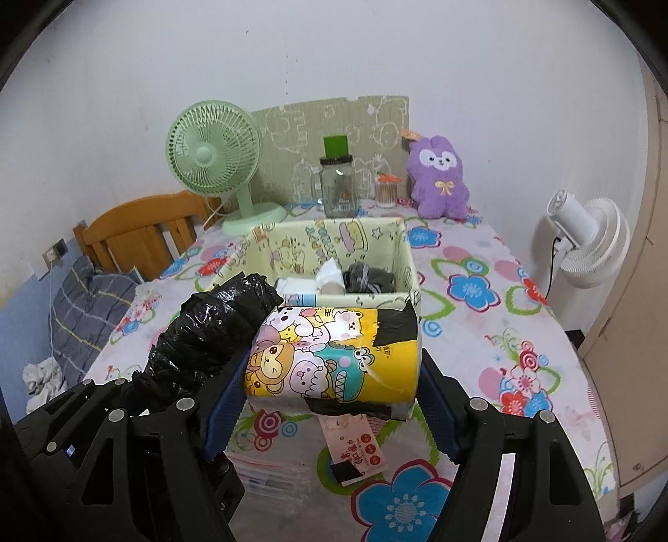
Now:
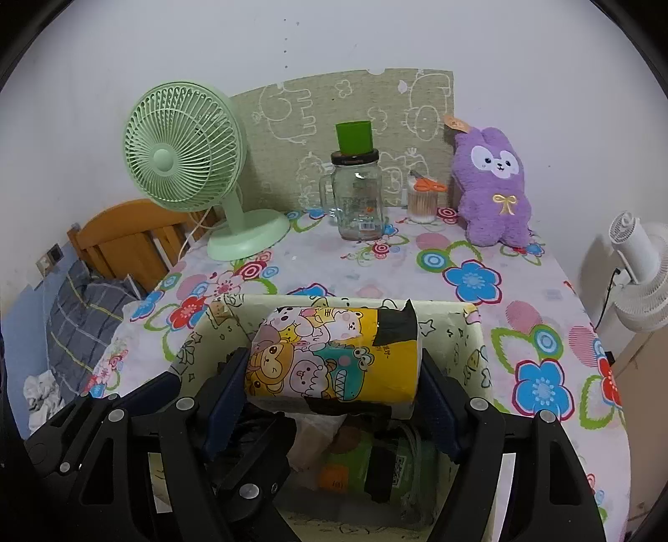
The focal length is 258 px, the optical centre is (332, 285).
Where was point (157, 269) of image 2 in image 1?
[165, 258]
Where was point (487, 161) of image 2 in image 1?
[431, 159]
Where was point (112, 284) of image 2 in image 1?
[119, 274]
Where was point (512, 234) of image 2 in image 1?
[451, 208]
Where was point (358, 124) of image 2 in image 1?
[338, 137]
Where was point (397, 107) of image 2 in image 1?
[367, 125]
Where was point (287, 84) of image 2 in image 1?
[287, 107]
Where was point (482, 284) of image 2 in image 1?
[426, 238]
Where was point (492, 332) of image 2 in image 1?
[431, 261]
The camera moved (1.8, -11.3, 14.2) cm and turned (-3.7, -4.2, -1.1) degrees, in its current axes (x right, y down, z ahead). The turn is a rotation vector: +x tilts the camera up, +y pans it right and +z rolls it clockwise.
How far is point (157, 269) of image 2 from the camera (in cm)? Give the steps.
Match in image 1: (165, 258)
Lens distortion: too large to triangulate
Estimated depth ~ 74.1 cm
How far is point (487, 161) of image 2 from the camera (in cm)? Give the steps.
Match in image 1: (431, 159)
Lens distortion: too large to triangulate
Estimated depth ~ 32.1 cm
